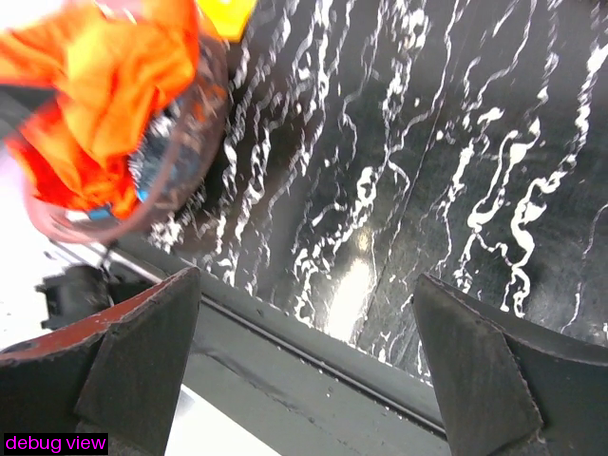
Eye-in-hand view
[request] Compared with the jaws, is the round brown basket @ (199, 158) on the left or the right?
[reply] Left.
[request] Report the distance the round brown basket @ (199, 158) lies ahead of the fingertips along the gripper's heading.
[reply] ~31.7 cm.
